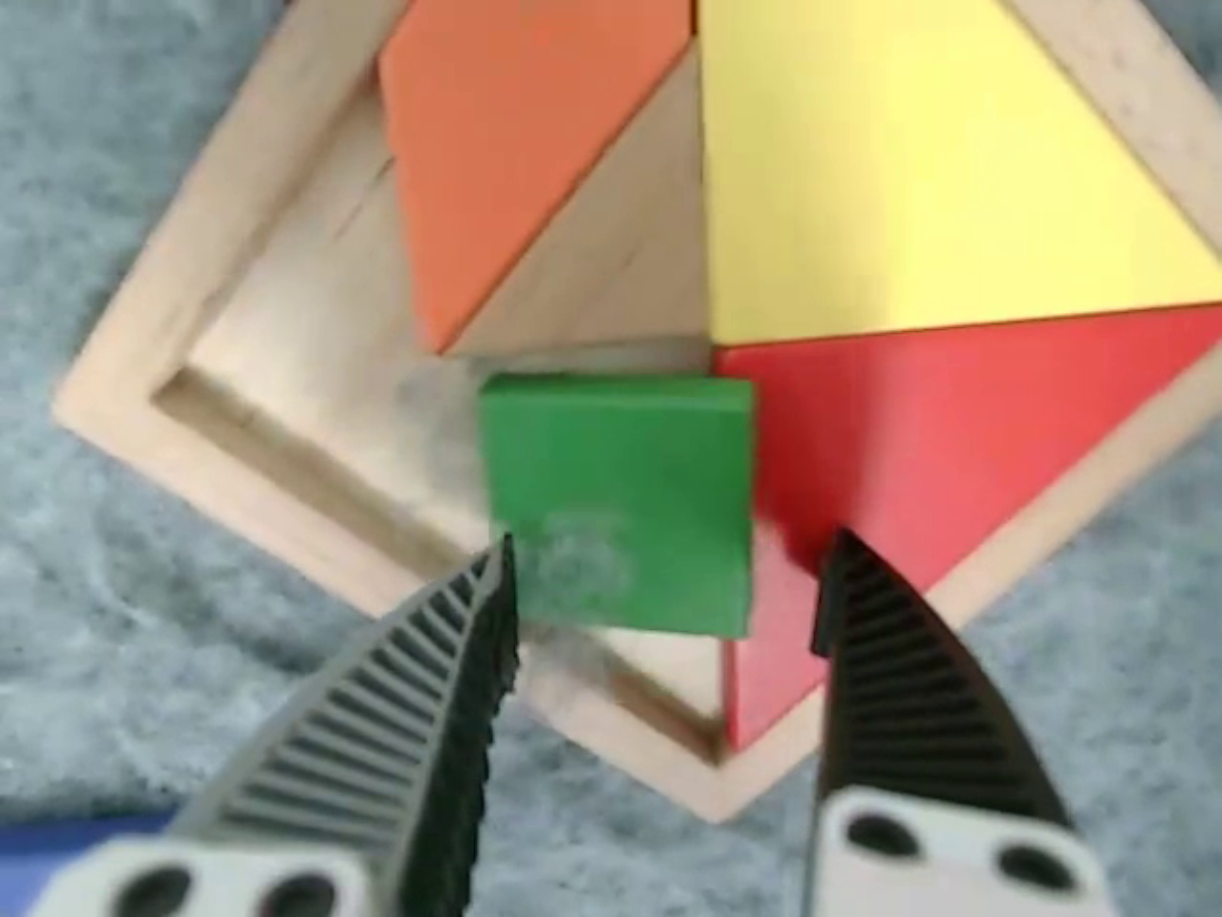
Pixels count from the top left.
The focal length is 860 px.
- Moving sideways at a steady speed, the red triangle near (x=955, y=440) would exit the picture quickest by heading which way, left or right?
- Right.
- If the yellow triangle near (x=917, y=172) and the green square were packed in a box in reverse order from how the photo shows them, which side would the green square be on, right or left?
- Right.
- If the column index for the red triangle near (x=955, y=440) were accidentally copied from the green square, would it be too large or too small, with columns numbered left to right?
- Too small.
